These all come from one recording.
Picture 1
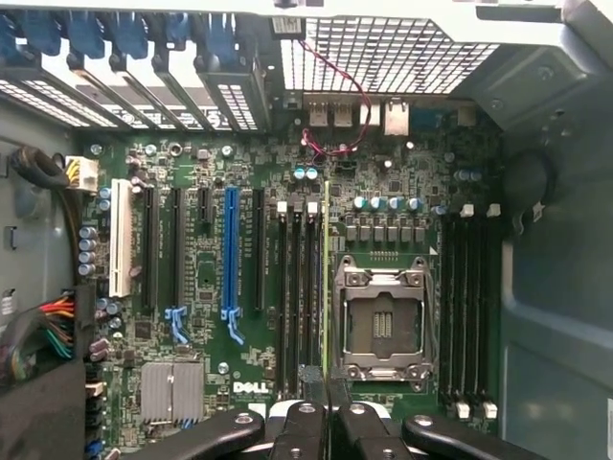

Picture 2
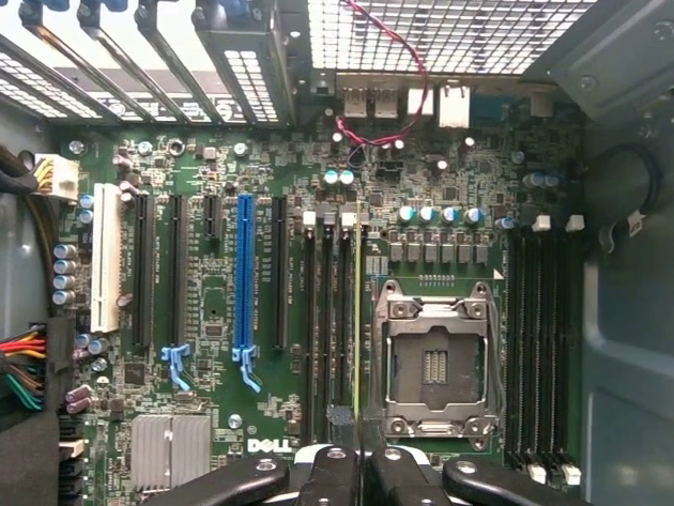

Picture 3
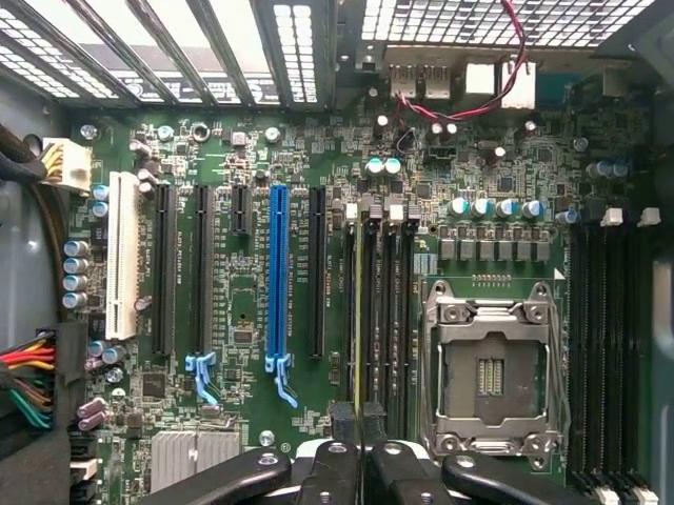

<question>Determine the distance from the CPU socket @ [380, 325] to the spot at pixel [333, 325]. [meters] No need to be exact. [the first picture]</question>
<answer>0.04 meters.</answer>
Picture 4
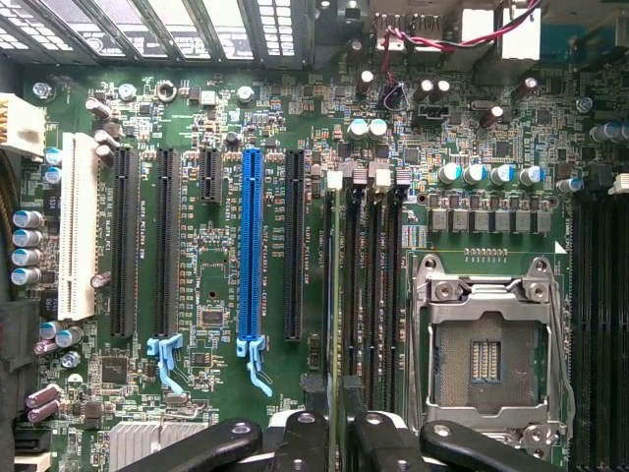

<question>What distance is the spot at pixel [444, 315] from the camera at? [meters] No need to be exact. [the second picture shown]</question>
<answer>0.25 meters.</answer>
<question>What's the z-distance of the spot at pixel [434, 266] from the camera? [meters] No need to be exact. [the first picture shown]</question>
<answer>0.29 meters.</answer>
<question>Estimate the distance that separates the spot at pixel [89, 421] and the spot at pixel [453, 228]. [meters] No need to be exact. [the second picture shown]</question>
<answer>0.25 meters.</answer>
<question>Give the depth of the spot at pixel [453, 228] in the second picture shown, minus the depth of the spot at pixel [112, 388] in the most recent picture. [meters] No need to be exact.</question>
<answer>0.07 meters.</answer>
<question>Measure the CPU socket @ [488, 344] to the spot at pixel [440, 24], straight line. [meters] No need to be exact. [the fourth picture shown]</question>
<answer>0.16 meters.</answer>
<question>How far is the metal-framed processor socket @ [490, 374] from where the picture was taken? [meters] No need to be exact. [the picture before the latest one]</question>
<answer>0.23 meters.</answer>
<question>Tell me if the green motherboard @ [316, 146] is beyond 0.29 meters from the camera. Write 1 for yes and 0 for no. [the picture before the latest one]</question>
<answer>0</answer>
